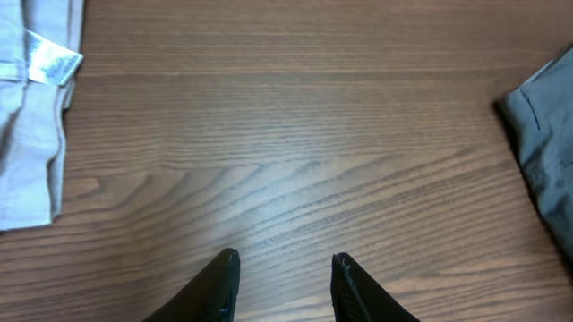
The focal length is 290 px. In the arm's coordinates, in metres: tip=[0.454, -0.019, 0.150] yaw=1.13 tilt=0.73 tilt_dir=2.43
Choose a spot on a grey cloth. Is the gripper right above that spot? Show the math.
Grey cloth: at (535, 106)
Spot straight below the gripper: (242, 245)
Offset right in the picture ≈ 0.317 m
Offset up in the picture ≈ 0.149 m
Picture right, in the arm's axes = (cos(yaw), sin(yaw)) = (cos(1.13), sin(1.13)) = (0.427, 0.904)
Picture up, in the arm's axes = (-sin(yaw), cos(yaw)) = (-0.904, 0.427)
Move = offset right × picture right + offset up × picture up = 0.317 × (0.427, 0.904) + 0.149 × (-0.904, 0.427) = (0.001, 0.350) m
Target = tip + move = (0.454, -0.019) + (0.001, 0.350) = (0.455, 0.331) m
Distance to move = √(0.001² + 0.350²) = 0.350 m
Lined up (within 0.02 m)? 0.350 ≥ 0.02, so no
